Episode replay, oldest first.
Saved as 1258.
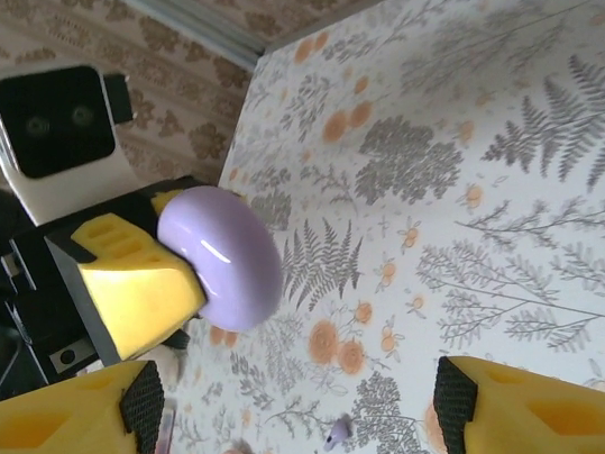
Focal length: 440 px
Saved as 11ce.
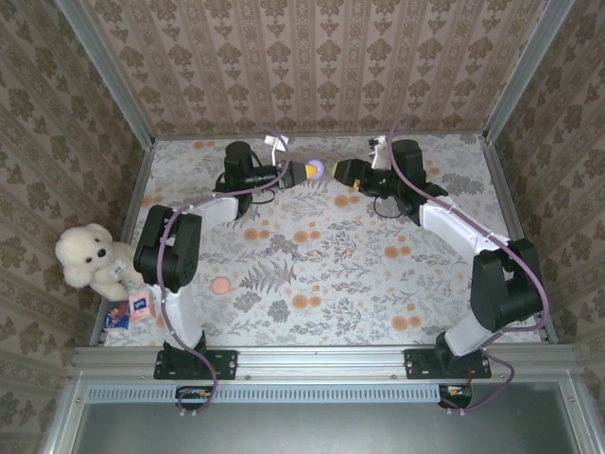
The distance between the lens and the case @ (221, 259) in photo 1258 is 124mm.
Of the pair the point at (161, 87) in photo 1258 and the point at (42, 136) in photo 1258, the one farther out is the point at (161, 87) in photo 1258.
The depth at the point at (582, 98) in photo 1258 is 287mm.
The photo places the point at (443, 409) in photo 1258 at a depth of 92mm.
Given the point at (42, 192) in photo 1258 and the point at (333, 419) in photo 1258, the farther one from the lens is the point at (333, 419) in photo 1258.
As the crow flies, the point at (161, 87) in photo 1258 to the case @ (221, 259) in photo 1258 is 680mm.
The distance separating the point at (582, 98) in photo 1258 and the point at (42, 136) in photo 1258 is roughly 314mm.
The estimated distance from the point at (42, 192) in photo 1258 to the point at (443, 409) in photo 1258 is 170mm.
